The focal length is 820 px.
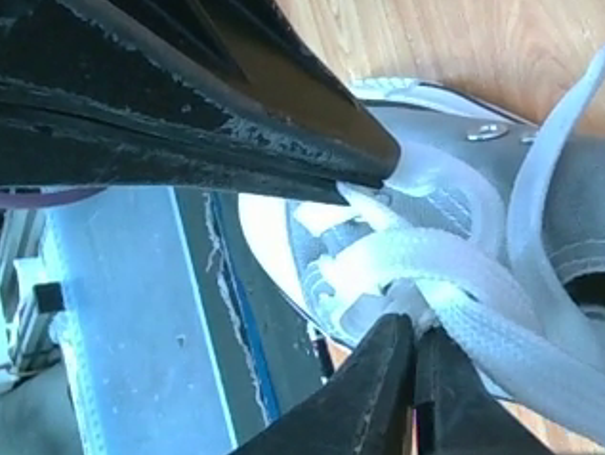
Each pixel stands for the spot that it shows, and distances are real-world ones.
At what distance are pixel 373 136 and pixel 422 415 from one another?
65 millimetres

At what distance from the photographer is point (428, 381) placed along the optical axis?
109 millimetres

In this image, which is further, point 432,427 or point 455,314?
point 455,314

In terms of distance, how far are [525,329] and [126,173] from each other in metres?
0.06

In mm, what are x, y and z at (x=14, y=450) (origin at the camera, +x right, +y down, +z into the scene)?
(-329, 261, 1027)

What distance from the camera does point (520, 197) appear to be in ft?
0.44

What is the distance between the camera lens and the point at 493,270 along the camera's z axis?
0.13 m

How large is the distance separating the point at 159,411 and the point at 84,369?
0.764 ft

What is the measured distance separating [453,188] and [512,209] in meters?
0.01

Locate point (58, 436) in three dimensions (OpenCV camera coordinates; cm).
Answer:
(-25.9, 22.9, 95.1)

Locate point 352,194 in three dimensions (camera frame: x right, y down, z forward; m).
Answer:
(0.010, -0.006, 0.148)

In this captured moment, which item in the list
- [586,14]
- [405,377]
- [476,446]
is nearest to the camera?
[476,446]

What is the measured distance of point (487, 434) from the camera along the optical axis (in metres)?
0.09

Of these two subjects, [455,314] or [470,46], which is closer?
[455,314]

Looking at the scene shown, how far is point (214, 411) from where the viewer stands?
479 mm

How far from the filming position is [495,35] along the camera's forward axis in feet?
0.75

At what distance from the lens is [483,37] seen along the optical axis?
9.24 inches

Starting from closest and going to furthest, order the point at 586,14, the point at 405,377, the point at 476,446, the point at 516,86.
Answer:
1. the point at 476,446
2. the point at 405,377
3. the point at 586,14
4. the point at 516,86

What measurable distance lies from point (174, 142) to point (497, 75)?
0.432ft

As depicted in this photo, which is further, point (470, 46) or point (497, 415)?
point (470, 46)

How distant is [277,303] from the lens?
0.39 m

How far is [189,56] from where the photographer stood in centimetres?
12.8

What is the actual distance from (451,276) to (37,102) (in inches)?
2.46
